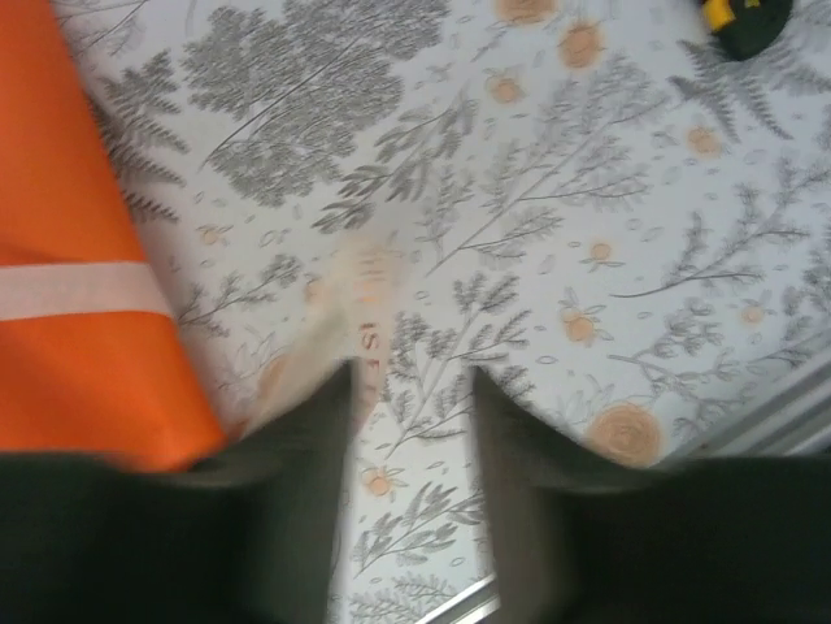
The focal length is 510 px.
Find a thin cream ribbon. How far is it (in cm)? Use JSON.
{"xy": [35, 291], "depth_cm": 23.5}
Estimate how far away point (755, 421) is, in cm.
27.8
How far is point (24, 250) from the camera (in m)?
0.233
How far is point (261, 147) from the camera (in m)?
0.271
